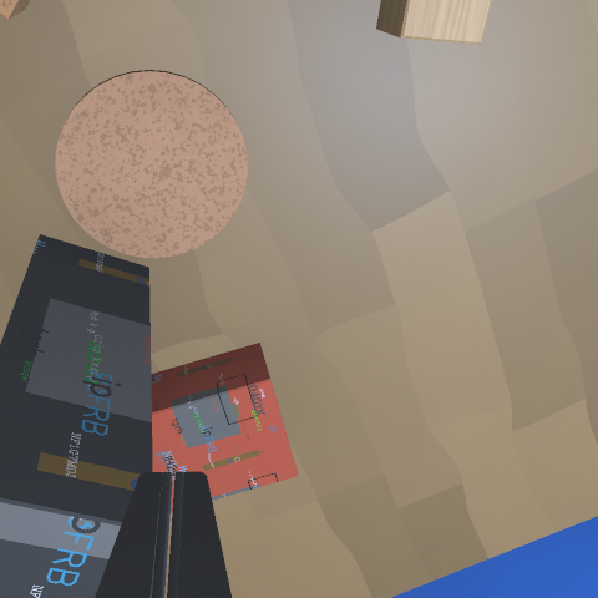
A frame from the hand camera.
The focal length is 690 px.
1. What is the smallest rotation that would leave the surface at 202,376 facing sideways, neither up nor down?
0 deg
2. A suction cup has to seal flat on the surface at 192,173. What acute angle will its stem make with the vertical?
0 deg
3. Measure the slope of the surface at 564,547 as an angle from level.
90 deg
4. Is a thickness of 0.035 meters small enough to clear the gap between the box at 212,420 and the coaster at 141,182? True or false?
true
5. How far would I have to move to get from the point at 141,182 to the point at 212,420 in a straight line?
0.122 meters
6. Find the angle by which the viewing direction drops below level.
60 deg
